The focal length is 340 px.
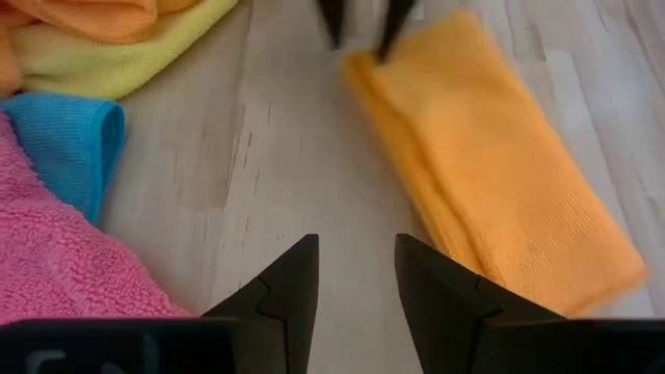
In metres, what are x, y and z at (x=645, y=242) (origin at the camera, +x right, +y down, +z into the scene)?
(0.203, 0.035, 0.215)

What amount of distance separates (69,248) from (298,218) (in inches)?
4.27

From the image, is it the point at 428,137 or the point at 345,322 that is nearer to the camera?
the point at 345,322

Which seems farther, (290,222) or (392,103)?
(392,103)

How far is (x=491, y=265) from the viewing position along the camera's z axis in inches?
7.36

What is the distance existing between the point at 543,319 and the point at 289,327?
44mm

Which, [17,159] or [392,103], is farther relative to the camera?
[392,103]

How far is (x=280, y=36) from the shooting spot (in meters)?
0.25

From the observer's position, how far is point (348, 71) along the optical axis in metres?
0.24

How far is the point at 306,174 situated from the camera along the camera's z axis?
209 mm

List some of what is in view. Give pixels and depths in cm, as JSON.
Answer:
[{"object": "towel", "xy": [499, 165], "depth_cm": 21.0}]

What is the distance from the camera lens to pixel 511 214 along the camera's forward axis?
199 millimetres

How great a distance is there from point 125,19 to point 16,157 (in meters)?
0.10

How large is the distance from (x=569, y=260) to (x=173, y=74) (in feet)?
0.89

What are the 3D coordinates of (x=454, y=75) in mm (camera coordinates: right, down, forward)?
(84, -78, 230)

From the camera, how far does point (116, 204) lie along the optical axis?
19.0 centimetres

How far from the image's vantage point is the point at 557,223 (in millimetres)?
198

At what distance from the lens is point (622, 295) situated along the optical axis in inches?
7.88
